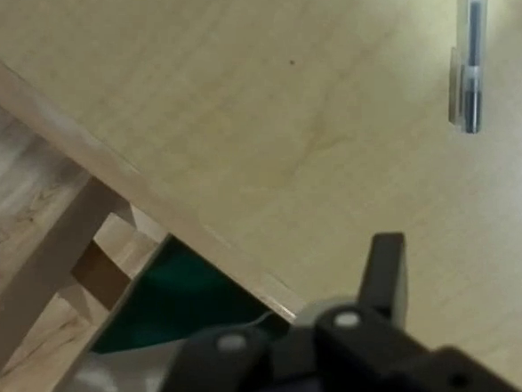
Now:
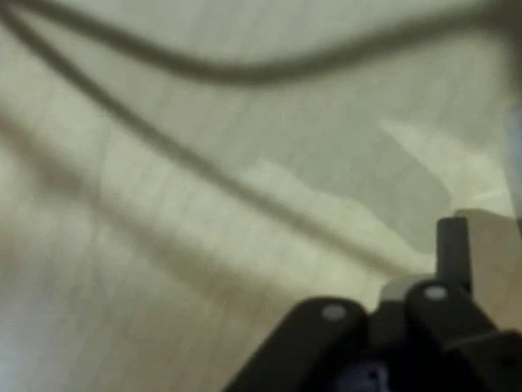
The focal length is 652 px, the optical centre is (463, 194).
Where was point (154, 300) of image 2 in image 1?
out of view
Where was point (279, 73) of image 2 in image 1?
out of view
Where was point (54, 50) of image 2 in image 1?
out of view
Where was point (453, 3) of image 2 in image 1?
out of view
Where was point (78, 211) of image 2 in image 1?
out of view
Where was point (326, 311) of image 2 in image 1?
on the gripper
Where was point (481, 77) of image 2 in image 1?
out of view
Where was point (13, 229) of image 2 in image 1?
out of view
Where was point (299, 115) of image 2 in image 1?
out of view
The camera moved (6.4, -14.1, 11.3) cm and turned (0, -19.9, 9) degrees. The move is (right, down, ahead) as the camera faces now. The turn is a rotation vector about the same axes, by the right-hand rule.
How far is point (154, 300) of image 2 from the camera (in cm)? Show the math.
Match in image 1: out of view, so can't triangulate
Depth by eye: about 19.5 cm
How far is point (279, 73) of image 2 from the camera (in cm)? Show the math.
Match in image 1: out of view, so can't triangulate
Depth by eye: about 16.2 cm
